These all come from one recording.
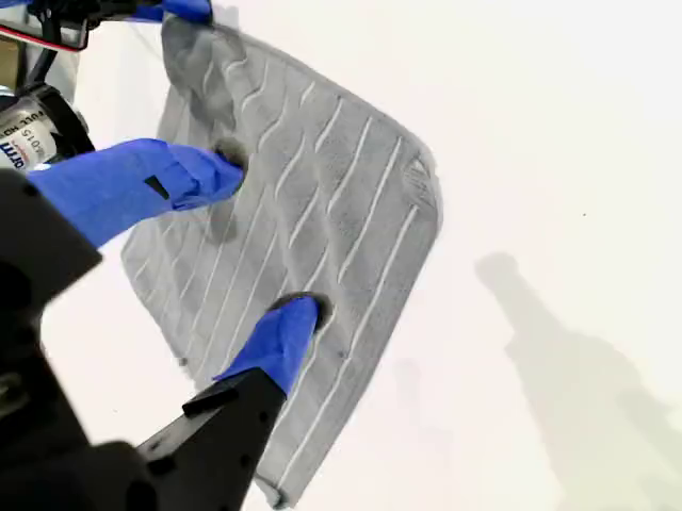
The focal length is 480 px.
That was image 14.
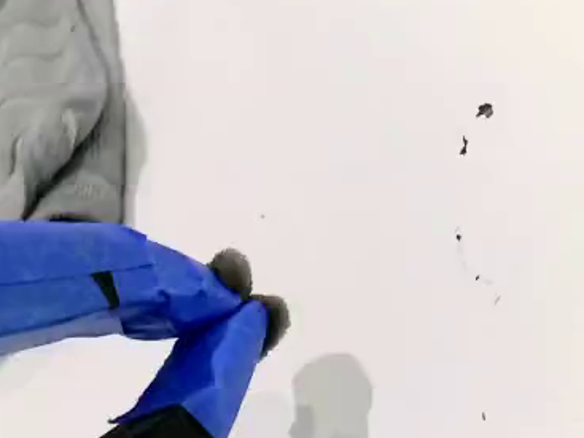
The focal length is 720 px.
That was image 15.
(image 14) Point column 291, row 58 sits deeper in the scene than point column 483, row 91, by 3.7 inches.
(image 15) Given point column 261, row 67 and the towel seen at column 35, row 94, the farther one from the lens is the towel seen at column 35, row 94.
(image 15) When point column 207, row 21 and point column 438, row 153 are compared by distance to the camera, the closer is point column 438, row 153.
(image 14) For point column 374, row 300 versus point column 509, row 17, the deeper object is point column 374, row 300.
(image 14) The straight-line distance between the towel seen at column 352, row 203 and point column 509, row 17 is 4.9 inches.
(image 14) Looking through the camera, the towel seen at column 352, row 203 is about 11.3 inches away.
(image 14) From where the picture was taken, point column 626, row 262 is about 7.6 inches away.
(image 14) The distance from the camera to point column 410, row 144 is 10.3 inches.
